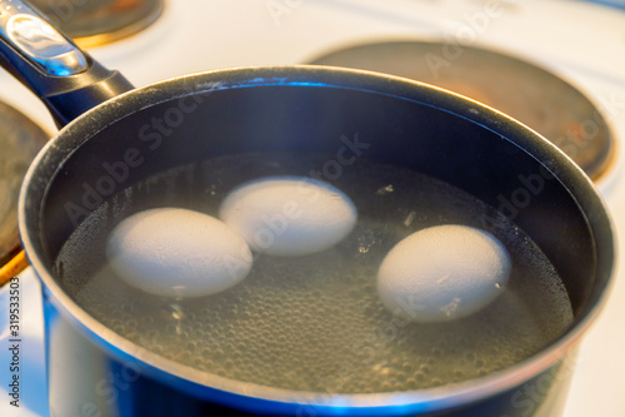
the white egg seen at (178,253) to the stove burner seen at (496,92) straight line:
19.7 cm
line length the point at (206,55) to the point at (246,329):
19.3 cm
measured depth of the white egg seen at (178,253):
36.4 cm
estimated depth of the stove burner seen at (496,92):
48.1 cm
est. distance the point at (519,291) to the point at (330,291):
7.1 cm
